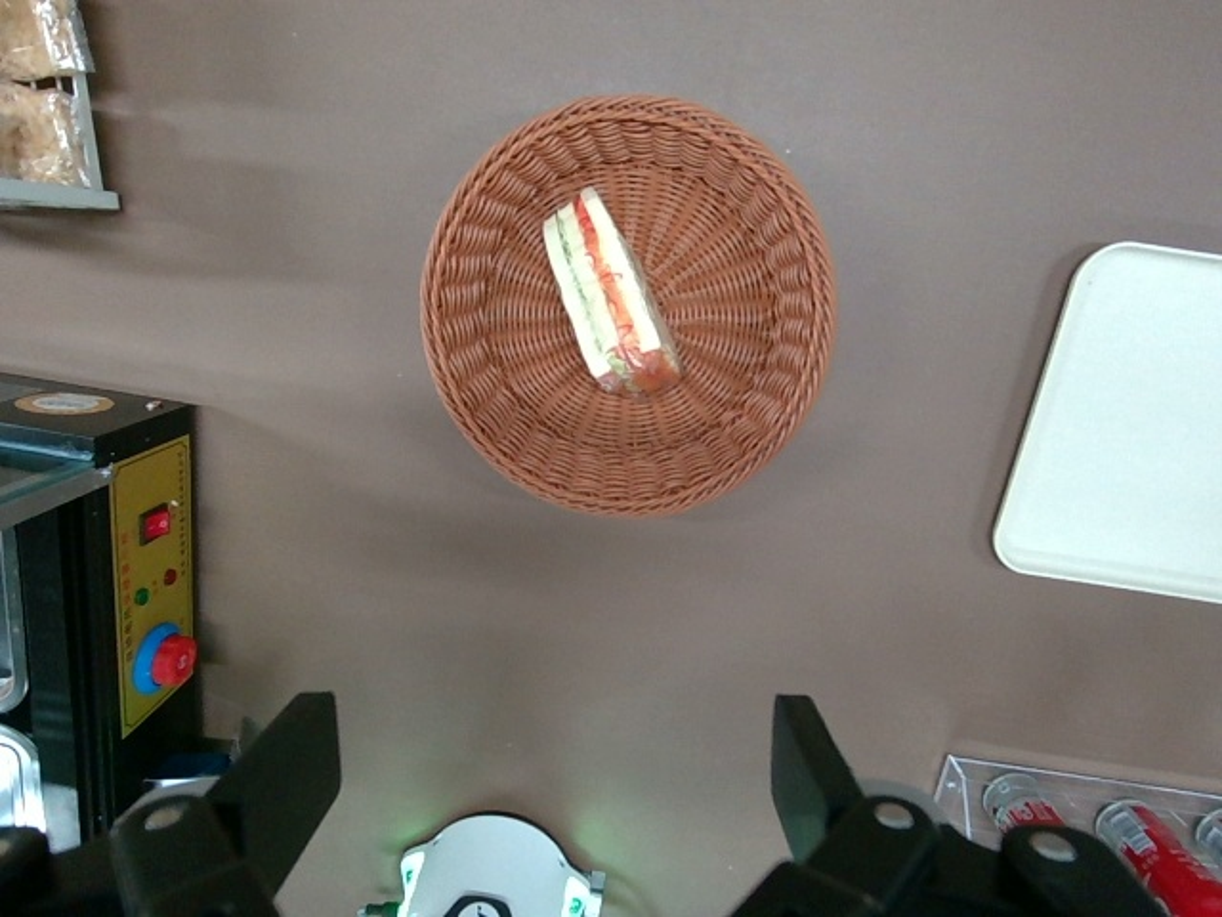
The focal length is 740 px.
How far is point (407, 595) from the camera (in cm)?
65.6
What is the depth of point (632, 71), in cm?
52.7
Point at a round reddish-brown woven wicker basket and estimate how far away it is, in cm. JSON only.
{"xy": [718, 224], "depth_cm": 53.8}
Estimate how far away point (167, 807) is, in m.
0.106
